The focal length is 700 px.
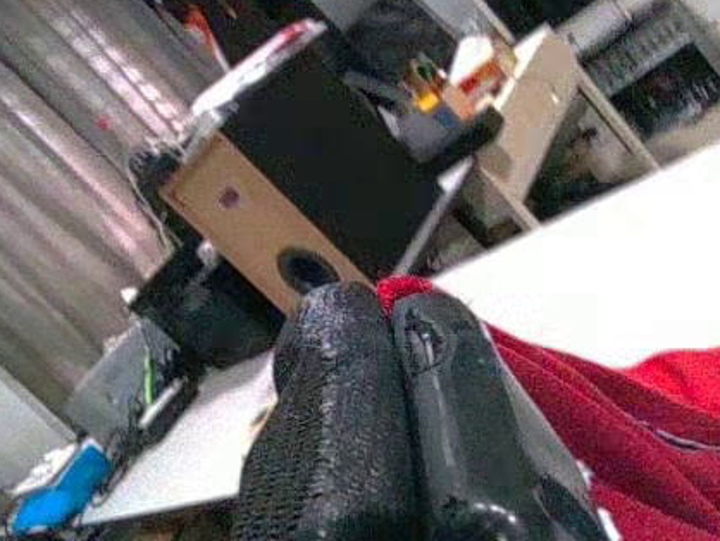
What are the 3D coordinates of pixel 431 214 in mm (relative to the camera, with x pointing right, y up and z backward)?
(108, 84, -1072)

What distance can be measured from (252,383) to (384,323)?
102.1cm

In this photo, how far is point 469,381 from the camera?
0.07 m

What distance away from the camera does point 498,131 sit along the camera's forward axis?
110.8 centimetres

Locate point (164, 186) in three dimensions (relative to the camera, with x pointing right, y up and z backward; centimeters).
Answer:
(-30.0, 12.6, -104.4)

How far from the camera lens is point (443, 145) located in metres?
1.14

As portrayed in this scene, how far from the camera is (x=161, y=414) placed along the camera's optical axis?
121.1cm

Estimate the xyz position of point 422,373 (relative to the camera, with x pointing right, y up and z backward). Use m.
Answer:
(0.006, -0.011, -0.072)

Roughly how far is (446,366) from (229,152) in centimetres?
91.0

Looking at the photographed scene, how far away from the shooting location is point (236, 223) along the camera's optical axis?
1017 mm

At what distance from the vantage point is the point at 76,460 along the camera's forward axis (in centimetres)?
125.3

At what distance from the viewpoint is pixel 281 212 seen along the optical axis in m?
0.97

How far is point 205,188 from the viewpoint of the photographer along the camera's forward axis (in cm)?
100.4

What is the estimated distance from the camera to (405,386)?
73 millimetres
